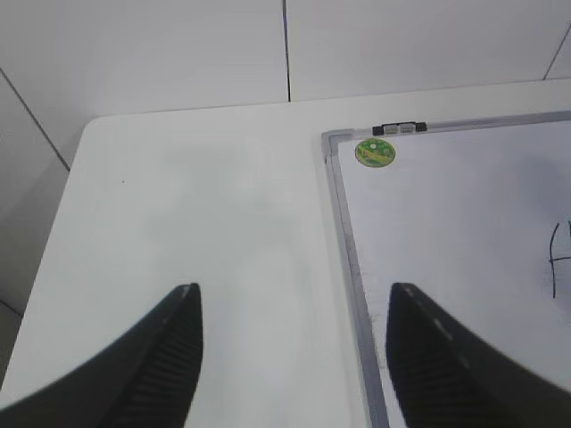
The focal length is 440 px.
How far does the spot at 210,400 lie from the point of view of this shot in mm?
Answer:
424
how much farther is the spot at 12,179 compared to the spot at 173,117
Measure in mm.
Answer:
119
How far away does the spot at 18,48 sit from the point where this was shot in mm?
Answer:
584
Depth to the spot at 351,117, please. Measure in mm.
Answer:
646
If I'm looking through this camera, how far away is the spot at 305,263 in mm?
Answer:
505
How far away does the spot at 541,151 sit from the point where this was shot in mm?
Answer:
575
